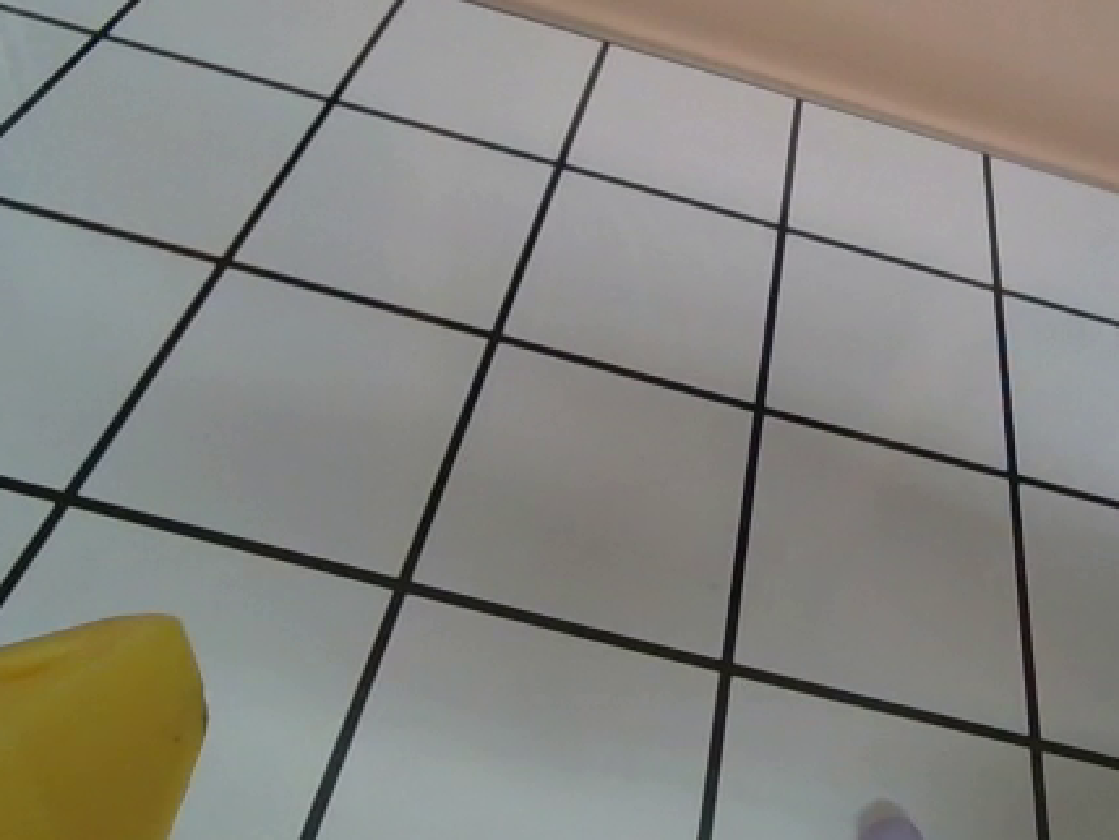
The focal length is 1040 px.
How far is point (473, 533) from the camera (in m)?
0.321
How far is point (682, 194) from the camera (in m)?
0.451
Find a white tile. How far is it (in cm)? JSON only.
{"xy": [525, 768], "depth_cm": 27.8}
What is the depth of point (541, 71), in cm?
48.5
